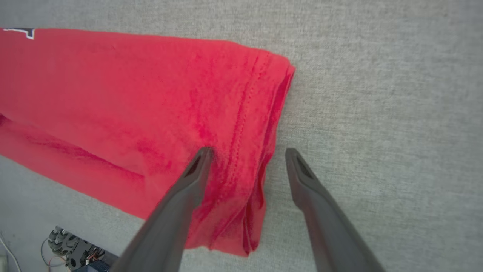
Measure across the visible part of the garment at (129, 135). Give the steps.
Physical size ≈ 13.9 cm
Edges: (115, 206), (150, 35)
Size in pixels = sqrt((150 - 115)^2 + (206 - 35)^2) = 175 px
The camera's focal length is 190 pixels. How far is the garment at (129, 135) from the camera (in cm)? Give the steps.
Depth = focal length * physical size / size in pixels = 190 * 13.9 / 175 = 15.1 cm
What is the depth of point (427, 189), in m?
0.094
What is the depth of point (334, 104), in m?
0.103
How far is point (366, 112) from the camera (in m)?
0.099
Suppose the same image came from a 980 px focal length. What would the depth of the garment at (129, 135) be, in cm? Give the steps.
Depth = focal length * physical size / size in pixels = 980 * 13.9 / 175 = 77.8 cm
